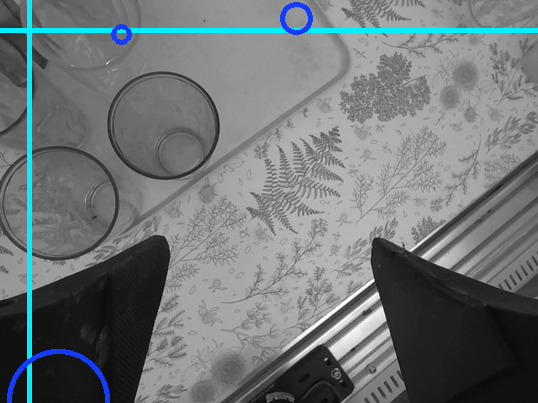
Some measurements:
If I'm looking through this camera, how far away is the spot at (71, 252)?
24.6 cm
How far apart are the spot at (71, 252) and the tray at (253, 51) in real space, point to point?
30.4 cm
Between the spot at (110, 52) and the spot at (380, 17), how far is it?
34.4 cm
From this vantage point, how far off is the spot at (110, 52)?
37.3 cm
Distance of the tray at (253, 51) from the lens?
40.4 cm
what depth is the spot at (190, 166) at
38.5 cm
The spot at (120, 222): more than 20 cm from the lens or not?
Yes
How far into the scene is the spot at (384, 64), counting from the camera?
43.4 cm
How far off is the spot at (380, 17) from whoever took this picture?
43.5 cm
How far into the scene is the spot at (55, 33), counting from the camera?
28.1 cm
